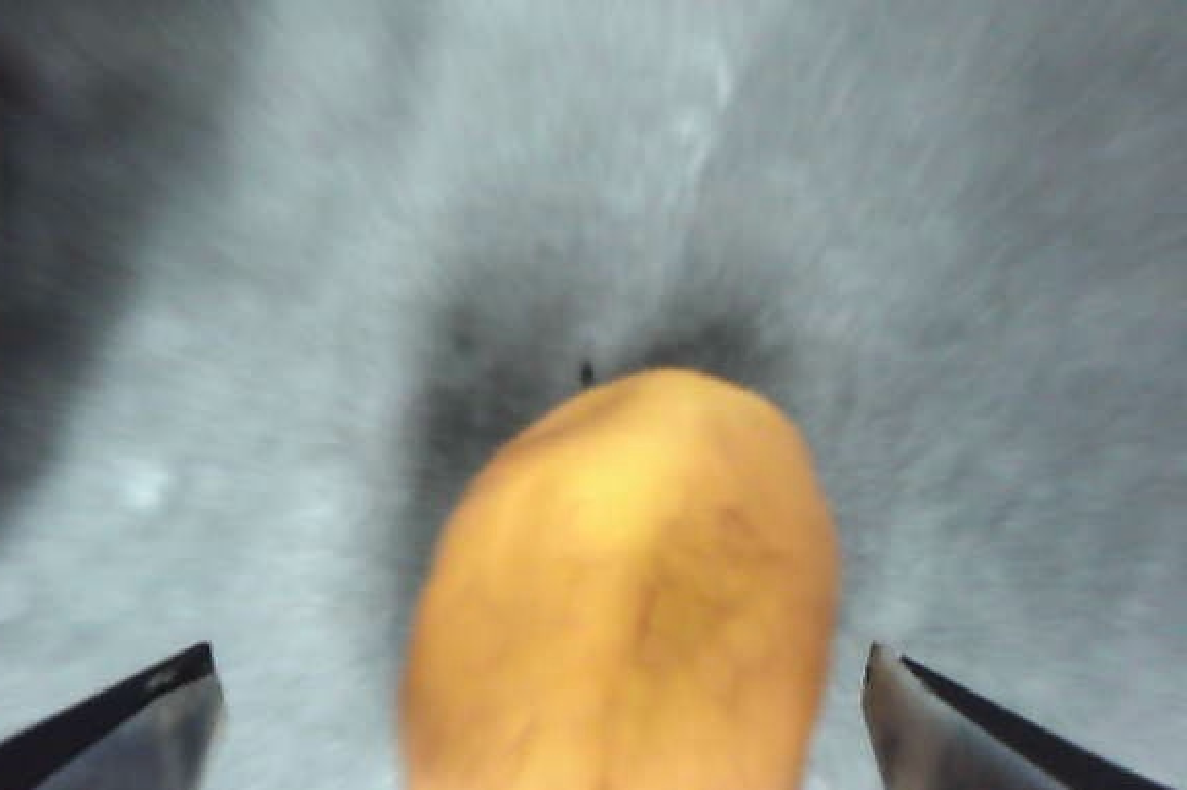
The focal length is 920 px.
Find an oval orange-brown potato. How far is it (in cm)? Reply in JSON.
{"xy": [627, 604], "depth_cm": 10.8}
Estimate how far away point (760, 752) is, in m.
0.115
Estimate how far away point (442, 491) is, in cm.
17.7
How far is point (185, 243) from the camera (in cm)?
18.1
